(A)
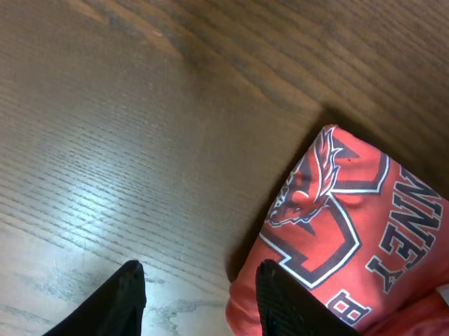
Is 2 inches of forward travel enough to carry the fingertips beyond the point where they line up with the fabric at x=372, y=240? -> No.
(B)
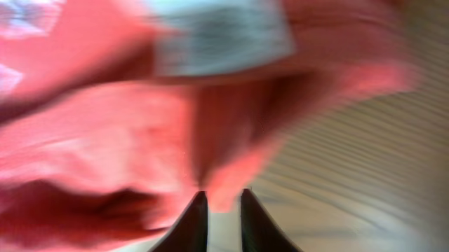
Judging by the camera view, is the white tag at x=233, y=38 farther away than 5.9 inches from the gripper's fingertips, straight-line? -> No.
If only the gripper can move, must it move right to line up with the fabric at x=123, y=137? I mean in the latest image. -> No.
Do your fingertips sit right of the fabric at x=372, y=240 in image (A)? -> No.
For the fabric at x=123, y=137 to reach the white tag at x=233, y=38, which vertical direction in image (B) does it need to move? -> Up.
